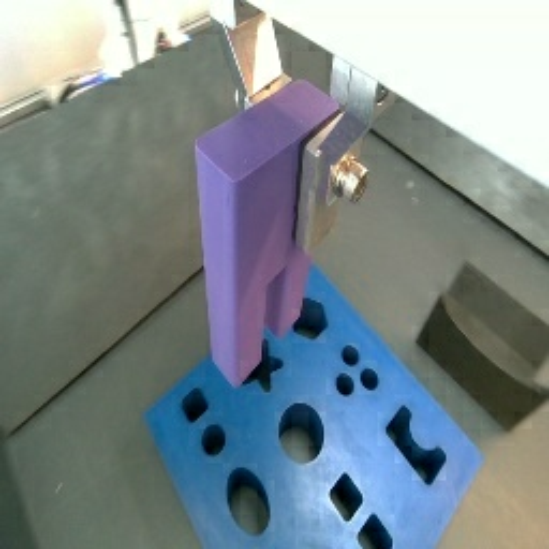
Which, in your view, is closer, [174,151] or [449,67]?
[449,67]

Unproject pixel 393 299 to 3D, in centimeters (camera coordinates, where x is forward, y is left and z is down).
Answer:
(45.5, -17.0, 2.3)

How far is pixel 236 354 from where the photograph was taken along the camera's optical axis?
162 millimetres

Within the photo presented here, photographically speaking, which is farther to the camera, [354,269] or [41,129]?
[354,269]

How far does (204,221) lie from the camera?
12.9cm

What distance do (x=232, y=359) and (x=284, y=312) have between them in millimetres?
36

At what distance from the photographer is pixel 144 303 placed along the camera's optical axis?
1.421 ft

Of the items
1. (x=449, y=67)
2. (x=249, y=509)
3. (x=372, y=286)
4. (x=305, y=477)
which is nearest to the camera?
(x=449, y=67)

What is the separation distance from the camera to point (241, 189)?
0.109 m

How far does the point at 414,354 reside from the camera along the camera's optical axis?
1.363 ft

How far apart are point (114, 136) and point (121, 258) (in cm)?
11.1

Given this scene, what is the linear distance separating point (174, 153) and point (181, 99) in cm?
5.4

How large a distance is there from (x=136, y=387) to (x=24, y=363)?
0.121 m

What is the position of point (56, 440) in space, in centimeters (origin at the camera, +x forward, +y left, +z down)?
(36.3, 23.1, 13.4)

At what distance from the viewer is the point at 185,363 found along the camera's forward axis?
409 mm

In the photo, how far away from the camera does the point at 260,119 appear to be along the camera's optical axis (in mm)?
123

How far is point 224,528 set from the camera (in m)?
0.281

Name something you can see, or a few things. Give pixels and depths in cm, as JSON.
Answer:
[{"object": "purple peg", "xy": [256, 226], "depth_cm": 12.4}]
